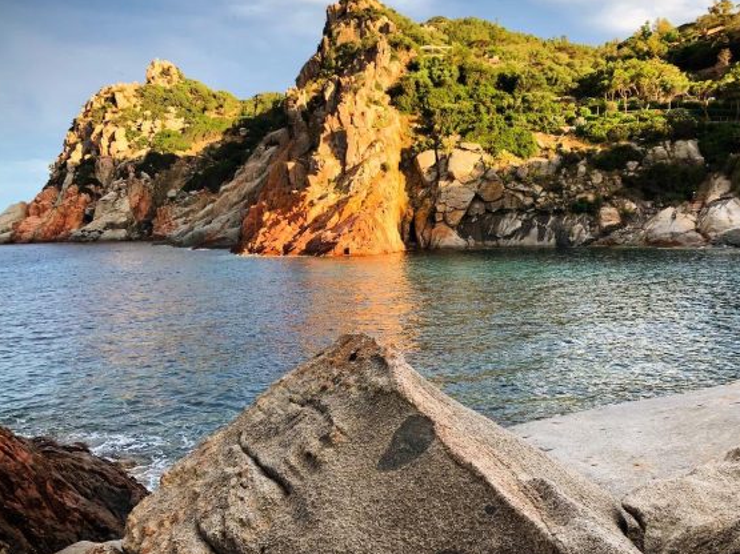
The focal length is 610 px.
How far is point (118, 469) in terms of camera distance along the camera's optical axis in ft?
36.8

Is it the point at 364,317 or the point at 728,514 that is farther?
the point at 364,317

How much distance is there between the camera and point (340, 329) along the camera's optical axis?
29.0 meters

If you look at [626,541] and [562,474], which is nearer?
[626,541]

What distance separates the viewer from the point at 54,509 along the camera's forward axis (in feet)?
25.7

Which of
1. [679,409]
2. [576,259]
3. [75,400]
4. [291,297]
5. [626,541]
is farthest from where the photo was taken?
[576,259]

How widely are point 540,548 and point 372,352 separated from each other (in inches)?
105

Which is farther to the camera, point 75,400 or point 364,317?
point 364,317

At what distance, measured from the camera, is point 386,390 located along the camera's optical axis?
240 inches

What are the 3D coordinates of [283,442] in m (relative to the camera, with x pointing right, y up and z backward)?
(-0.88, -1.70, -6.37)

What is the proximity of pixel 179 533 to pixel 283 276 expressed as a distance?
47427 millimetres

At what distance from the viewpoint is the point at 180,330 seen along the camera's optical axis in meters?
30.7

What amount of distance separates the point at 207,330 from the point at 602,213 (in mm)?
59356

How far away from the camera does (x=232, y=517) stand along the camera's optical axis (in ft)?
18.9

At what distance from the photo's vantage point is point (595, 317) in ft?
95.4

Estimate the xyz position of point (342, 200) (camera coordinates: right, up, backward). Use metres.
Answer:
(-3.55, 9.99, -80.13)

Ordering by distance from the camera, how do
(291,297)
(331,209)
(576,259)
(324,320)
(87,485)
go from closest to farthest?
1. (87,485)
2. (324,320)
3. (291,297)
4. (576,259)
5. (331,209)

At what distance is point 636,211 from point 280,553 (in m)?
78.0

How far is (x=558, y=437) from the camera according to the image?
1245cm

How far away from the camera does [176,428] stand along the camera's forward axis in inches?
660

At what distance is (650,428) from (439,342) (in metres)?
13.6

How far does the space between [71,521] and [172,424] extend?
932 centimetres

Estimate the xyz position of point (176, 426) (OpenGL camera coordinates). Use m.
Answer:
(-5.13, -4.01, -16.88)
